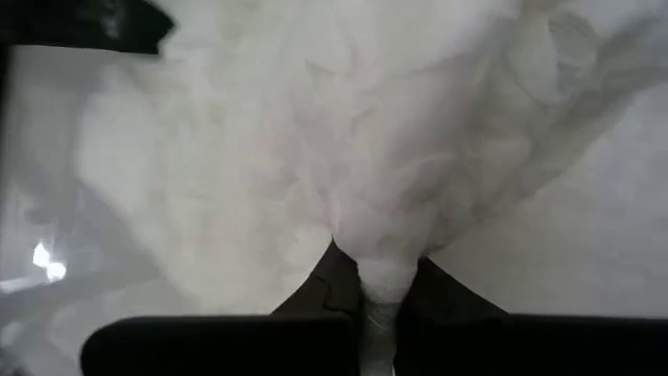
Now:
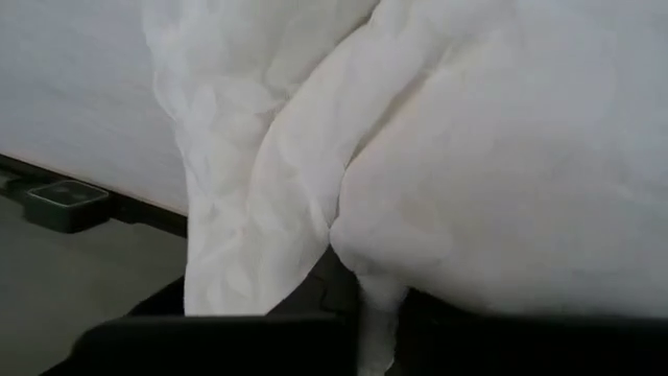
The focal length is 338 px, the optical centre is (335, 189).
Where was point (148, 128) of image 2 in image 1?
out of view
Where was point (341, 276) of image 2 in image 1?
on the gripper
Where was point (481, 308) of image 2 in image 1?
on the gripper
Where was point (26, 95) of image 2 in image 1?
out of view
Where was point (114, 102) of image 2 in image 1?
out of view
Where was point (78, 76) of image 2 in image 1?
out of view
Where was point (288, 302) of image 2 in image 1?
on the gripper
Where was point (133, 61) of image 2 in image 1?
out of view
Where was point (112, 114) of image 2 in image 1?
out of view
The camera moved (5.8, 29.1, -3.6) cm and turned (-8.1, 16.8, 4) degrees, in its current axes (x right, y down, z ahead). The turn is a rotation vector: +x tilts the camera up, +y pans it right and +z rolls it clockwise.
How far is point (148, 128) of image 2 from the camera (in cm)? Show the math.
Match in image 1: out of view, so can't triangulate
Depth ≈ 30.9 cm
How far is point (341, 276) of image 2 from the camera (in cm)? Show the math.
Match in image 1: it moves with the camera, so can't triangulate
Depth ≈ 7.4 cm
